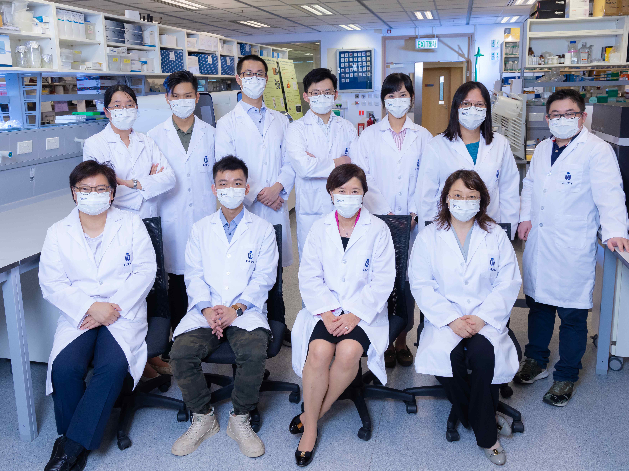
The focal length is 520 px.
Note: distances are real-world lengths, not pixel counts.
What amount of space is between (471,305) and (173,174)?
1466 millimetres

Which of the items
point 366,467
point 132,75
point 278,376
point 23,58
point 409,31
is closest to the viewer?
point 366,467

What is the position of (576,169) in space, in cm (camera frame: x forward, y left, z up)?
(211, -106, 27)

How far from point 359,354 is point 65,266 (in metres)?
1.15

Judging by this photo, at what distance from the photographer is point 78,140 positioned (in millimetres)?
3627

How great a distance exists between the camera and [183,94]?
2566 mm

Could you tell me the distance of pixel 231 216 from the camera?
2.20 m

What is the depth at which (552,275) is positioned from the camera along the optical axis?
2195 mm

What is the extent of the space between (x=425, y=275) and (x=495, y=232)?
31cm

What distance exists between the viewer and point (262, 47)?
374 inches

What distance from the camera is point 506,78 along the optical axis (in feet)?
21.4

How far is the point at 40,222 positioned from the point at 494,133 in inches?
84.6

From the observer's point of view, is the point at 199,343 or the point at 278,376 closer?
the point at 199,343

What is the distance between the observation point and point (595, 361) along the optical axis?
2.54 m

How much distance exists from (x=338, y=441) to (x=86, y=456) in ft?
3.01

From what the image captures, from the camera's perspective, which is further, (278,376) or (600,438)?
(278,376)

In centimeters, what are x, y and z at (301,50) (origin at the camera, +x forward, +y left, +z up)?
(1477, 37, 523)

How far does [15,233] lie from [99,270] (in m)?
0.58

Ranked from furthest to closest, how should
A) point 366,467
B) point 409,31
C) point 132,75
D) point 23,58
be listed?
point 409,31 > point 132,75 > point 23,58 > point 366,467

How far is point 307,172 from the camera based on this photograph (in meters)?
2.46

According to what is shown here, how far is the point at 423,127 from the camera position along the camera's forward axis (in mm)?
2514

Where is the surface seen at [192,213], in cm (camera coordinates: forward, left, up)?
(263, 61, 11)

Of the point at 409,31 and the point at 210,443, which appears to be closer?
the point at 210,443
